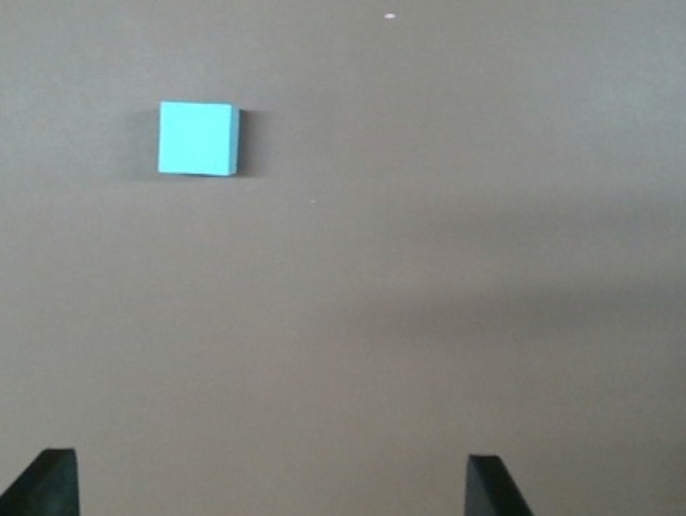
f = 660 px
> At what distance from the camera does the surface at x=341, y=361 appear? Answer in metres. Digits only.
0.639
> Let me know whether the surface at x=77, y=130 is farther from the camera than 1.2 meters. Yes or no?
no
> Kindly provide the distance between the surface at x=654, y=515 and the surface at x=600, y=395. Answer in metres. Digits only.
0.138
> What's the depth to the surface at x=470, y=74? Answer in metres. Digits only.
0.601
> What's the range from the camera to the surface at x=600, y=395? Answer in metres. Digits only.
0.653
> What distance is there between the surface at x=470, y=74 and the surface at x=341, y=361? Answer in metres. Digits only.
0.295
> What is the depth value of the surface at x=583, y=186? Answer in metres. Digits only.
0.621
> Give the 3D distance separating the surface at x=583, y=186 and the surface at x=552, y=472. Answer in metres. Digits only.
0.282
